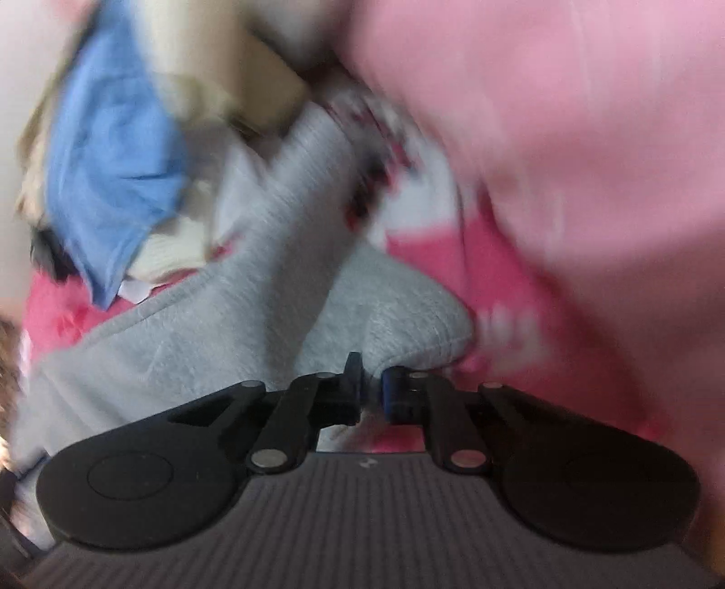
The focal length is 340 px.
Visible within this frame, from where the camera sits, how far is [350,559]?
0.118 ft

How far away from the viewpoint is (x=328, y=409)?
89 mm

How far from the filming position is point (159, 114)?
0.175m

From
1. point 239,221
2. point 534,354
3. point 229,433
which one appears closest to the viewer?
point 229,433

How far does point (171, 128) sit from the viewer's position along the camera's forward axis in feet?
0.587

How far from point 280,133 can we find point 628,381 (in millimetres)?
290

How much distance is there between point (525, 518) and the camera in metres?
0.040

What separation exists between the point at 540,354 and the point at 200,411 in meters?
0.163

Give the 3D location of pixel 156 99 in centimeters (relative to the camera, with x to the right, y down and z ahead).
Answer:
(-14.8, -13.8, 17.0)

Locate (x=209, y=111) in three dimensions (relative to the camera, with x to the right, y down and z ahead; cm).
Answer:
(-10.7, -12.5, 18.2)

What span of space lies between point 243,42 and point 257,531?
9.47 inches

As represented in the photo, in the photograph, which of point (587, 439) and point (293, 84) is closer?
point (587, 439)

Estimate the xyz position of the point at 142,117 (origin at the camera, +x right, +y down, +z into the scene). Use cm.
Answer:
(-16.8, -13.3, 18.1)

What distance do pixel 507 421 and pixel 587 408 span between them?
0.395 feet

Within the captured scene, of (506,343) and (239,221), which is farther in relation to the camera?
(239,221)

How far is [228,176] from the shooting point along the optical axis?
0.720 feet

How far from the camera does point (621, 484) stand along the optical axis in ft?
0.136

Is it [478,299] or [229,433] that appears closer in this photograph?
[229,433]

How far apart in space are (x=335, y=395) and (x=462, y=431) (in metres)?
0.039

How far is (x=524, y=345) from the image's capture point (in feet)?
0.559

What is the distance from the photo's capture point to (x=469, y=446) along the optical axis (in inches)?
2.40

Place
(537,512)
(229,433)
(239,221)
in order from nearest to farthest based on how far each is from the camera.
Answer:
(537,512)
(229,433)
(239,221)
